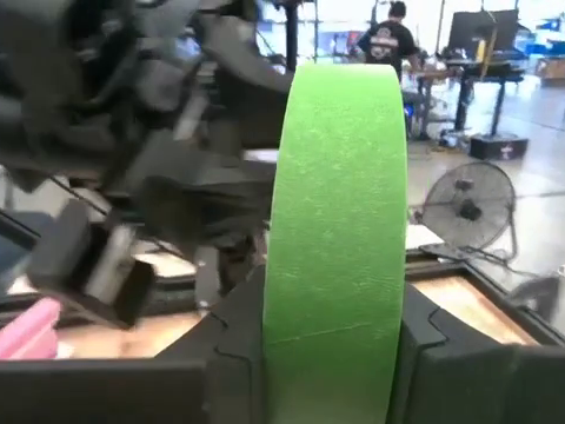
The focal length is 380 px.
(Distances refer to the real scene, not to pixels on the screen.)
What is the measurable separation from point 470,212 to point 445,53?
9.569ft

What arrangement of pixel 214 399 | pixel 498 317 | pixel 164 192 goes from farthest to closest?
pixel 498 317
pixel 164 192
pixel 214 399

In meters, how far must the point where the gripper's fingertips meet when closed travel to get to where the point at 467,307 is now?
0.52

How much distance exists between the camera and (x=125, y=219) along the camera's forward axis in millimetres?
163

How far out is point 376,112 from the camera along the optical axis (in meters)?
0.08

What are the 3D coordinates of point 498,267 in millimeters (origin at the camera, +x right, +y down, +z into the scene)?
(1186, 308, 2106)

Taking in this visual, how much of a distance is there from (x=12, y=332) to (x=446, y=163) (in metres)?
4.28

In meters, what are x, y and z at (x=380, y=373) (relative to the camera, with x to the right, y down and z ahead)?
(0.018, 0.030, 0.071)

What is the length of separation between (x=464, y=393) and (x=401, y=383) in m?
0.02

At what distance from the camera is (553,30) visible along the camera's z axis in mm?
4444

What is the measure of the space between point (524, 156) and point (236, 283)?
4438 millimetres

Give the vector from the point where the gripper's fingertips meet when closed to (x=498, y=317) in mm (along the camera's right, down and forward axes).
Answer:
(288, 125, 415)

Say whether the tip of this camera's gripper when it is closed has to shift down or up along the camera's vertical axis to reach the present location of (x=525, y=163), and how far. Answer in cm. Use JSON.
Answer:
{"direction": "up", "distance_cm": 51.0}

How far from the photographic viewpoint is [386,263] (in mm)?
69

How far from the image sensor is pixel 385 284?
0.07 meters

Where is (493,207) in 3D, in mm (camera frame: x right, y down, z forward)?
(1181, -23, 2146)

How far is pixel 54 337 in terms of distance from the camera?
1.433 ft

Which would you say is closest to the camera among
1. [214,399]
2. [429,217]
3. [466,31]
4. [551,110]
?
[214,399]

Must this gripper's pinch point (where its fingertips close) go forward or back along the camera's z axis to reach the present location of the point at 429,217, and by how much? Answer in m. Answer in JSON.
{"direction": "forward", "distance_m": 2.028}

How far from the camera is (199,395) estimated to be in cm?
3.5

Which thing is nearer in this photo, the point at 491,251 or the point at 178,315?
the point at 178,315

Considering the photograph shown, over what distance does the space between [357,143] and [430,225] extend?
7.290ft

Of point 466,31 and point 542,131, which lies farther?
point 542,131

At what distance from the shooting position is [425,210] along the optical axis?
2.13m

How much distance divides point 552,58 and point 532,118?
0.71 metres

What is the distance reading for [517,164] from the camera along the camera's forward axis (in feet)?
12.55

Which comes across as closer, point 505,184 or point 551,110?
point 505,184
